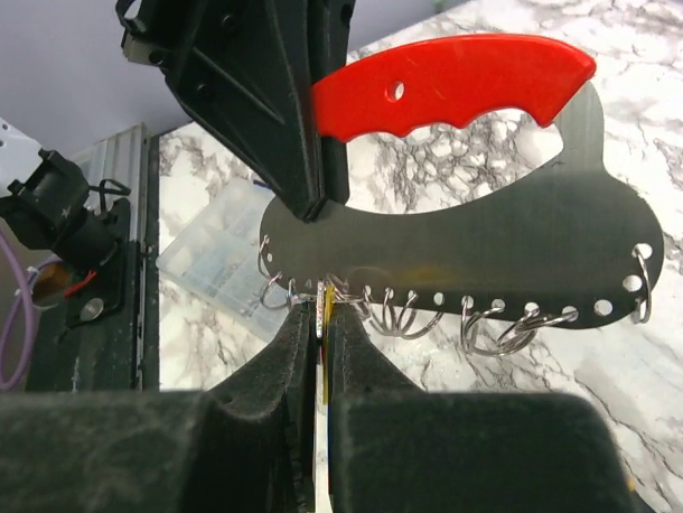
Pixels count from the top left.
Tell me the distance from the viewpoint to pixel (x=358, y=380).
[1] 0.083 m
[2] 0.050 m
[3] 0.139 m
1
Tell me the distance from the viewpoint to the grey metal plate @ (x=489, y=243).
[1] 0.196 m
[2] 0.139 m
2
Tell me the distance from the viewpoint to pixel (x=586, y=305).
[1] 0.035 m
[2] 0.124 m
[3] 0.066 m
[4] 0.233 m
2
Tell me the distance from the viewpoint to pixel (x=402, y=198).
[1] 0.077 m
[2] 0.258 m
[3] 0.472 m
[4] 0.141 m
3
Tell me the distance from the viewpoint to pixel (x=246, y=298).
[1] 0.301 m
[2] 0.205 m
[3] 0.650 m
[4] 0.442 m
4
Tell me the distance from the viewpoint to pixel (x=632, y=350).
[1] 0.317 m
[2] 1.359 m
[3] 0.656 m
1
